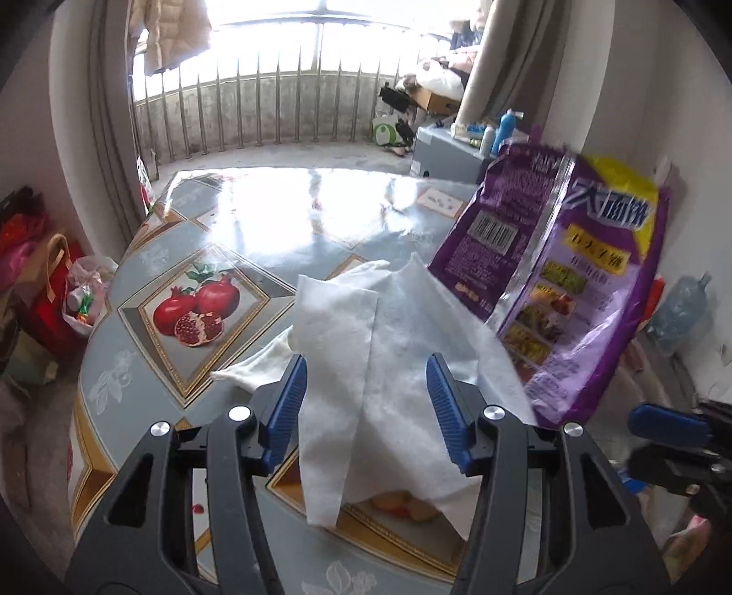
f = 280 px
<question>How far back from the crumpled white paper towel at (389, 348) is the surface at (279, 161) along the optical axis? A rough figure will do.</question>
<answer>About 148cm further away.</answer>
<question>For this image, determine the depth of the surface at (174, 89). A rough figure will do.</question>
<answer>Its depth is about 126cm.</answer>
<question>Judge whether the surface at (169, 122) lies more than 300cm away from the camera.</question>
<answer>nope</answer>
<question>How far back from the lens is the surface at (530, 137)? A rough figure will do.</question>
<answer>Maybe 100cm.</answer>
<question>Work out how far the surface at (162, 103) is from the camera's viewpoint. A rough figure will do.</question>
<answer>Approximately 129cm.</answer>
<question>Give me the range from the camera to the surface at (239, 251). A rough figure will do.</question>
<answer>Maybe 26cm.</answer>
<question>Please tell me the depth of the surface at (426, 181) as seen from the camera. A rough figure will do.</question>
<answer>42cm from the camera.</answer>
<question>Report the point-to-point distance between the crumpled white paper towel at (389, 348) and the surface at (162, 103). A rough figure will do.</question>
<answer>roughly 238cm</answer>
